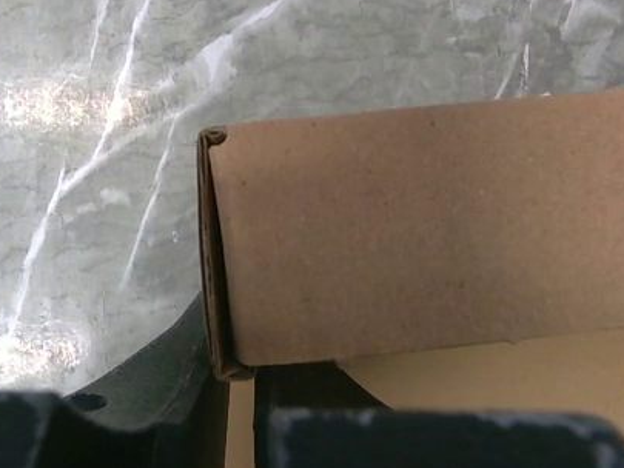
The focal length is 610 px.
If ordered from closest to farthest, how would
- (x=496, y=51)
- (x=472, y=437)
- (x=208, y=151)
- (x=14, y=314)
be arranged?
(x=472, y=437), (x=208, y=151), (x=14, y=314), (x=496, y=51)

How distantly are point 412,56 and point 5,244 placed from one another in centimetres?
15.0

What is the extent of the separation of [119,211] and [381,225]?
127mm

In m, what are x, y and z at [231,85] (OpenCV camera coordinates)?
(-0.027, -0.049, 0.198)

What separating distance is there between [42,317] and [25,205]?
37mm

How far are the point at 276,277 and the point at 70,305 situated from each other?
0.128 m

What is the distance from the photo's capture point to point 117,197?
192 millimetres

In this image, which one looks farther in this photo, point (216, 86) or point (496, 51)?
point (496, 51)

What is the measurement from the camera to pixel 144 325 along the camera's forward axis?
0.198 metres

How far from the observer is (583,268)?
90 millimetres

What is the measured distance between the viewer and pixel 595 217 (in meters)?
0.091

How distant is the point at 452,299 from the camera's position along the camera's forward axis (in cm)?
8.9

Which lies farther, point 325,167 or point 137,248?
point 137,248

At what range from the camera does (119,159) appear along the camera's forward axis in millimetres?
191

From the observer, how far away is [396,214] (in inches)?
3.52

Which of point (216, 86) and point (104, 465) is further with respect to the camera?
point (216, 86)

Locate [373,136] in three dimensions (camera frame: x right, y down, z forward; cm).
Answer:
(0.9, -1.4, 9.0)

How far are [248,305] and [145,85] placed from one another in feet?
0.417

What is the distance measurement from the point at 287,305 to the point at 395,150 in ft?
0.091

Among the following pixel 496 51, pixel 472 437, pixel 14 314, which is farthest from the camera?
pixel 496 51

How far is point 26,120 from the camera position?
184mm

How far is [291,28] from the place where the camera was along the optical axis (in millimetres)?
201

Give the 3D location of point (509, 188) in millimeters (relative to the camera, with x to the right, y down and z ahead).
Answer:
(29, -7, 90)
